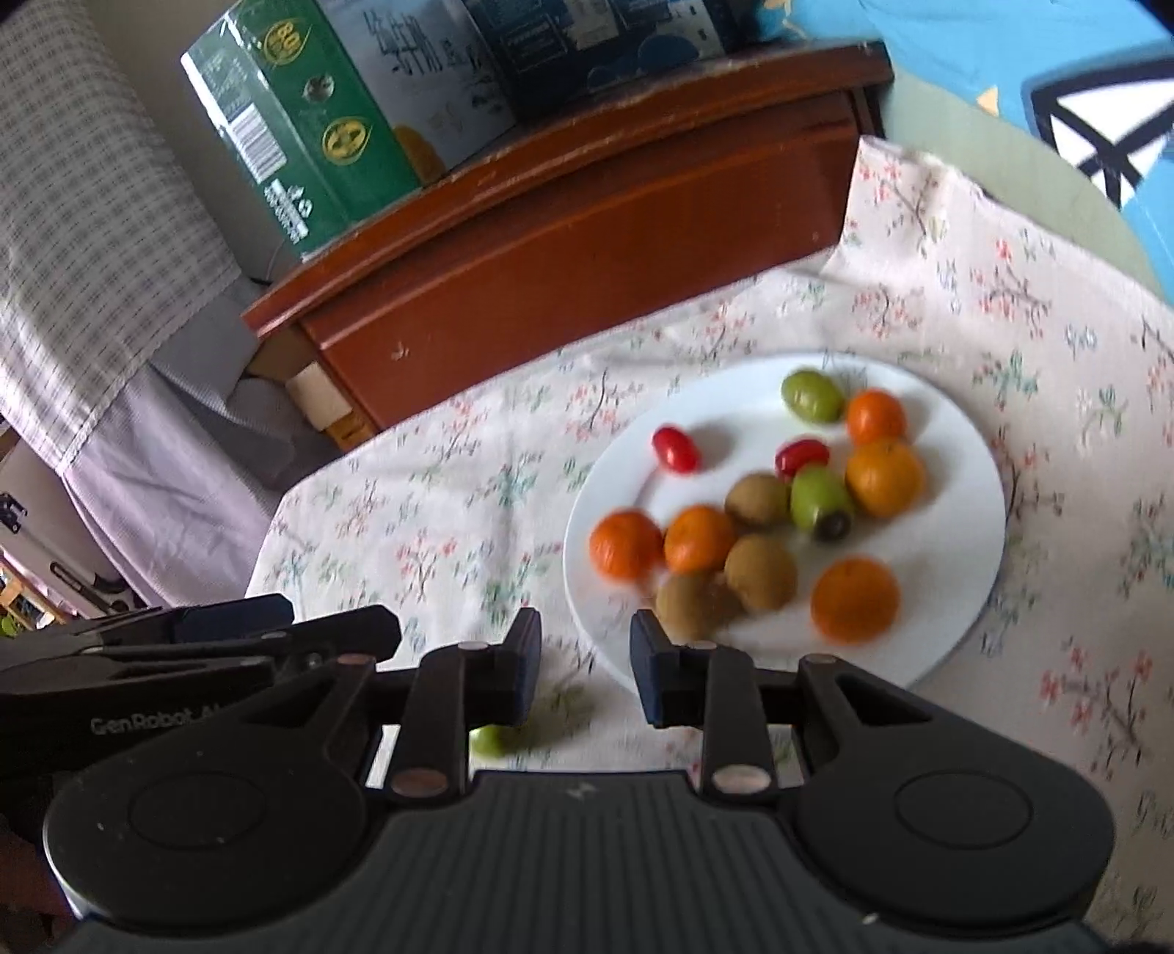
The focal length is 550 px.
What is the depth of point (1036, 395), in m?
0.205
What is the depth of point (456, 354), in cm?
39.9
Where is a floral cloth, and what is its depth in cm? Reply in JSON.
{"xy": [442, 521], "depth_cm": 34.9}
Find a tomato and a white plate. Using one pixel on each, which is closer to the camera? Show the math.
Tomato: pixel (674, 448), depth ~ 27.2 cm
White plate: pixel (943, 548), depth ~ 18.4 cm
Comparison: 18.4 < 27.2
Closer: white plate
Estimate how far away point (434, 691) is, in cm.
7.9
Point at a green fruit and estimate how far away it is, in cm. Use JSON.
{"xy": [813, 395], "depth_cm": 24.9}
